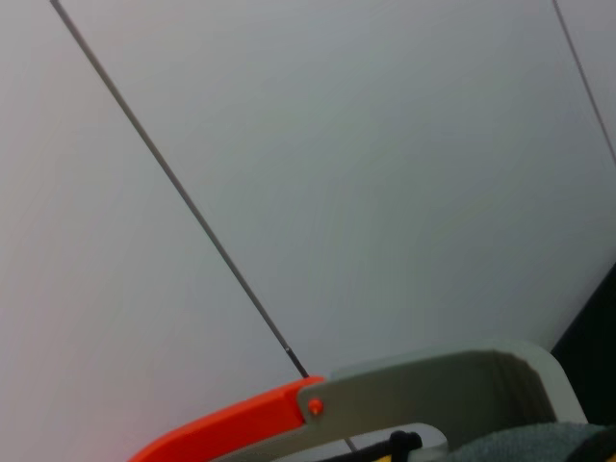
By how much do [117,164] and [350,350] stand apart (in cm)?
19.1

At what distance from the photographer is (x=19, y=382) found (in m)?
0.28

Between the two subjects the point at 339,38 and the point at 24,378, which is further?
the point at 339,38

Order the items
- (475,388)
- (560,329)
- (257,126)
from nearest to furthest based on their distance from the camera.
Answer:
(475,388)
(257,126)
(560,329)

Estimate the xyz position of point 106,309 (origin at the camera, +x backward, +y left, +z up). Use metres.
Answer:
(-0.306, 0.101, -0.039)

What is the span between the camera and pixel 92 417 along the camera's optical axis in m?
0.30

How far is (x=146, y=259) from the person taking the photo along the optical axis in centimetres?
31.9

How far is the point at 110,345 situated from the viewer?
30.6cm

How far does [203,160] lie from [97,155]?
0.06 metres

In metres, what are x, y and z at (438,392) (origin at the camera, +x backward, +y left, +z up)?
(-0.259, -0.060, -0.070)

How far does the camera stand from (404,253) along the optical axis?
0.42 metres

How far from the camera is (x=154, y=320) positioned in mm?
319

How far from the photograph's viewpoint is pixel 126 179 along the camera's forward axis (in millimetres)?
316

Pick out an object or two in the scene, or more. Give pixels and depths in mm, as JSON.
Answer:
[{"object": "orange handle", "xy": [230, 418], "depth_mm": 289}]

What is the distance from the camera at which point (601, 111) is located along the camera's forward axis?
0.56 metres

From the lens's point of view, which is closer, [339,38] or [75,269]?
[75,269]

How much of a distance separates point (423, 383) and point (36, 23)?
25.4 centimetres

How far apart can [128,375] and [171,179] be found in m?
0.11
